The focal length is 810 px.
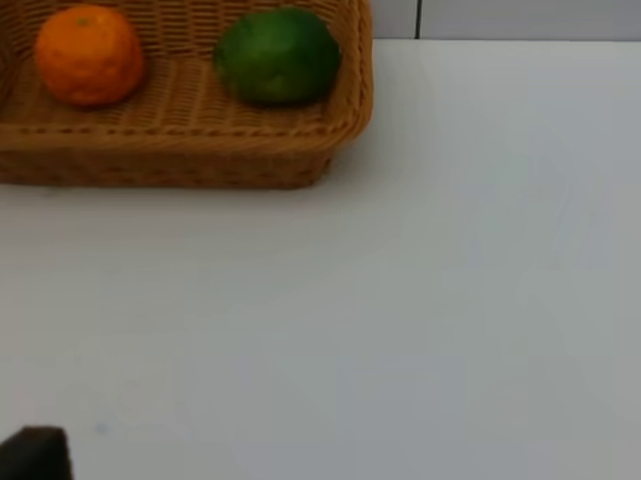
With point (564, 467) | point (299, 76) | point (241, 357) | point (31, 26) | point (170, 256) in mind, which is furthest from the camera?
point (31, 26)

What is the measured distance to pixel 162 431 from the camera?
0.424 m

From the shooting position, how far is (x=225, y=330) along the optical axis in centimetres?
46.8

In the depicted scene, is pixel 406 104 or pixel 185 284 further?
pixel 406 104

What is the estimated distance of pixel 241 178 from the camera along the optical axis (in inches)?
20.94

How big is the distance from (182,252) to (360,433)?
0.549 ft

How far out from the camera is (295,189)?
547 millimetres

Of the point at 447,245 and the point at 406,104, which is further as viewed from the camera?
the point at 406,104

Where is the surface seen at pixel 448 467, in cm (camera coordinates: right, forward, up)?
(6.4, 40.6, -11.4)

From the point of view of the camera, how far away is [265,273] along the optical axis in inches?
19.57

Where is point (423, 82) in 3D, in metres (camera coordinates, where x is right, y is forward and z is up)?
(0.079, 0.626, 0.122)

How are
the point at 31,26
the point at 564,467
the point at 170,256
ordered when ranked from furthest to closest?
the point at 31,26 > the point at 170,256 > the point at 564,467

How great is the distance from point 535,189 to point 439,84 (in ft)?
0.424

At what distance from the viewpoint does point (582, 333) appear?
0.460m

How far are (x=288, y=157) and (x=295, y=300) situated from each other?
9.0cm

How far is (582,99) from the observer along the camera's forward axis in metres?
0.609

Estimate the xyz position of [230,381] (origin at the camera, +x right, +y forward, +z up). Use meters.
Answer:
(-0.048, 0.444, -0.077)

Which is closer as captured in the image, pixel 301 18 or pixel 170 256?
pixel 170 256

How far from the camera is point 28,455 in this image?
103 millimetres

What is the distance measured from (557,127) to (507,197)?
85 millimetres

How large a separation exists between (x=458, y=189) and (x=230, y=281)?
0.166 meters

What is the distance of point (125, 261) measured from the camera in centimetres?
50.6

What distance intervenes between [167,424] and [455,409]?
15.1cm
